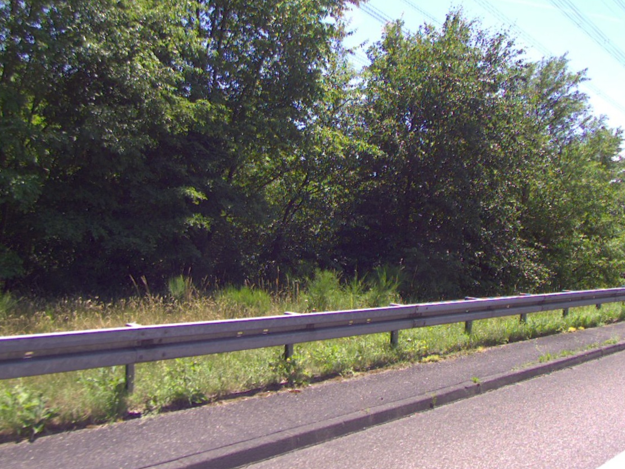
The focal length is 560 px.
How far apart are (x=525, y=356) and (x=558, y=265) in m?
15.4

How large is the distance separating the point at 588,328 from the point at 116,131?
10.1 metres

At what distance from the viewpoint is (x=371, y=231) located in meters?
19.4

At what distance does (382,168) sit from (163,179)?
723 cm

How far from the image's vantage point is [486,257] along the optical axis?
18132 millimetres

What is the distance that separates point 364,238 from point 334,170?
3.18 metres

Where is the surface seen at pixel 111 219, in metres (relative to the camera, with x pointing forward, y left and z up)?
(12.02, 4.43, 0.32)

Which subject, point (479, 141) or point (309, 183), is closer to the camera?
point (479, 141)

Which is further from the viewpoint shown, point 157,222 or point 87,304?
point 157,222

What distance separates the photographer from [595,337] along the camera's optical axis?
32.8 feet

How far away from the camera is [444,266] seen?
1740cm

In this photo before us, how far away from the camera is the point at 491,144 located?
1856 centimetres

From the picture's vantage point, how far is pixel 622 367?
8199mm

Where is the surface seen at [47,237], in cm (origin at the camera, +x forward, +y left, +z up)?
(1058, 521, -4)

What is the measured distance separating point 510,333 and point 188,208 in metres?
7.40

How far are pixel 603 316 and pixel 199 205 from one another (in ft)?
30.5

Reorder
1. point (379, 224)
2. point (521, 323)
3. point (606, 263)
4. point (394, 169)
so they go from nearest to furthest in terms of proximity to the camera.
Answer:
point (521, 323) < point (394, 169) < point (379, 224) < point (606, 263)

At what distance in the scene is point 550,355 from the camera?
813 cm

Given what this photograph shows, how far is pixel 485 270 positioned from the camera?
18943 mm

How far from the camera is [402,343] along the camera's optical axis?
762 centimetres

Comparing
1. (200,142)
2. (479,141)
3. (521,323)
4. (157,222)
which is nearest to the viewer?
(521,323)

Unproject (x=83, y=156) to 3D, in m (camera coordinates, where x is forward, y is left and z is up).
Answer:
(11.24, 4.72, 1.56)

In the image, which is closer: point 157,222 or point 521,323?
point 521,323
